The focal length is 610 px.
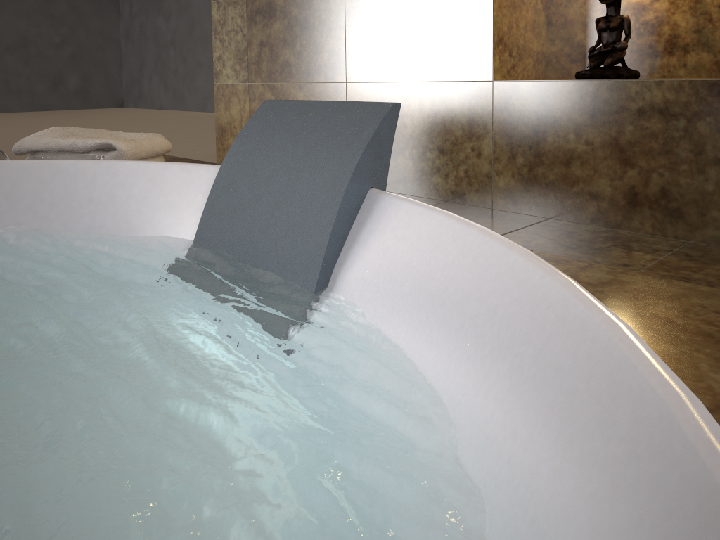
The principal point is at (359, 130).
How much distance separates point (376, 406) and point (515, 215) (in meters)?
1.16

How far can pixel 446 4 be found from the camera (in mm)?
1759

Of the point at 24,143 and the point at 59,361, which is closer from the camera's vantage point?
the point at 59,361

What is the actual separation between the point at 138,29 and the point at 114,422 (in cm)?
853

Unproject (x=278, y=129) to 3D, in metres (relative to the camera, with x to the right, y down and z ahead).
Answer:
(-0.14, 0.00, 1.04)

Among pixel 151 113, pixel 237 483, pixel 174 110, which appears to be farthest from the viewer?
pixel 174 110

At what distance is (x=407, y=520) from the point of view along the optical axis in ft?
1.27

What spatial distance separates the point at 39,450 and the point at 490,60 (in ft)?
4.62

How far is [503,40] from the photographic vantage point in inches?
66.5

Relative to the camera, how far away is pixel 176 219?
1.10 meters

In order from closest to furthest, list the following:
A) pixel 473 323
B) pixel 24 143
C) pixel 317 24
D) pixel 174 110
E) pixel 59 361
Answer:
1. pixel 473 323
2. pixel 59 361
3. pixel 24 143
4. pixel 317 24
5. pixel 174 110

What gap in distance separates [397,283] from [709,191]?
925 mm

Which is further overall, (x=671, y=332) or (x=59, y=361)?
(x=59, y=361)

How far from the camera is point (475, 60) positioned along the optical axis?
170 centimetres

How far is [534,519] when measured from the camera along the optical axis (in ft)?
1.10

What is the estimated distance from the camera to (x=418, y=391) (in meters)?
0.53

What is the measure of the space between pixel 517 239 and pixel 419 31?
2.42 ft

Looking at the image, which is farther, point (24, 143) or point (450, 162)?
point (450, 162)

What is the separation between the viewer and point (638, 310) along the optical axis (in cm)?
63

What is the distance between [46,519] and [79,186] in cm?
90

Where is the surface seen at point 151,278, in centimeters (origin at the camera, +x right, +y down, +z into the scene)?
(-30, 21, 87)

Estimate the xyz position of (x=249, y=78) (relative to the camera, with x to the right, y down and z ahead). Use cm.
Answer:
(-46, -21, 250)

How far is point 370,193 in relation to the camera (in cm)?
86
